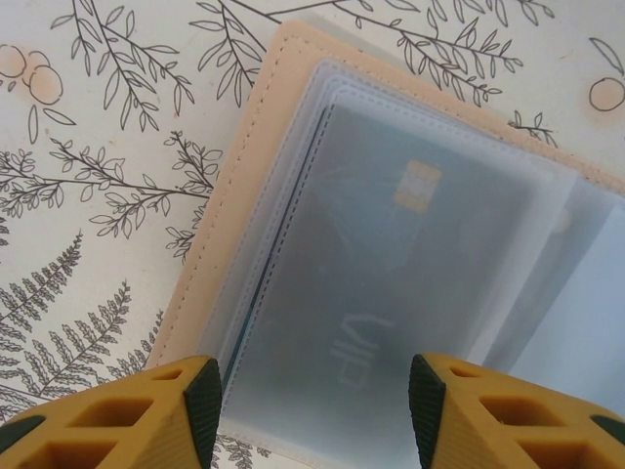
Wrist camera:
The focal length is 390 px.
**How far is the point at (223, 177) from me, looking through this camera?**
10.1 centimetres

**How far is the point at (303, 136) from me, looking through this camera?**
9.5 centimetres

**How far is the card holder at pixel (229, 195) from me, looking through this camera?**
10.1 centimetres

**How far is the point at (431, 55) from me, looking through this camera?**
9.4 centimetres

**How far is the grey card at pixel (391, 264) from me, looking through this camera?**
9.9 centimetres

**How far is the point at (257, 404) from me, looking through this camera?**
10.7 centimetres

